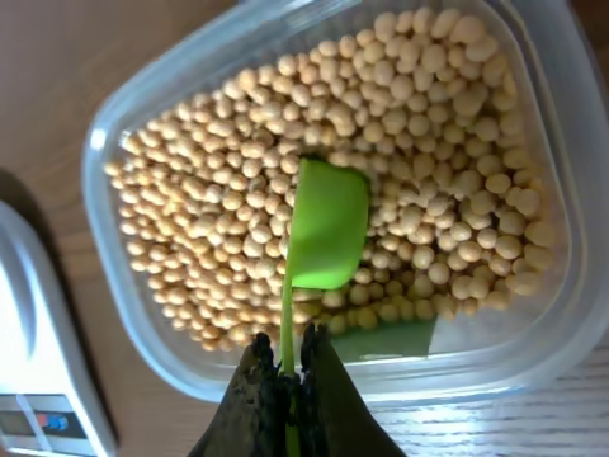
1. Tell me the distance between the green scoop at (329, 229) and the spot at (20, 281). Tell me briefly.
Around 0.248 meters, point to point.
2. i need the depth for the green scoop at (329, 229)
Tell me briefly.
Roughly 0.126 meters from the viewpoint.
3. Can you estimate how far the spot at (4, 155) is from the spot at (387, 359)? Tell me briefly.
Around 0.322 meters, point to point.
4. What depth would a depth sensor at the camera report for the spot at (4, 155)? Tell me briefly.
About 0.297 meters from the camera.
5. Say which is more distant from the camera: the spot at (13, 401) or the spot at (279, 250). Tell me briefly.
The spot at (13, 401), I'd say.
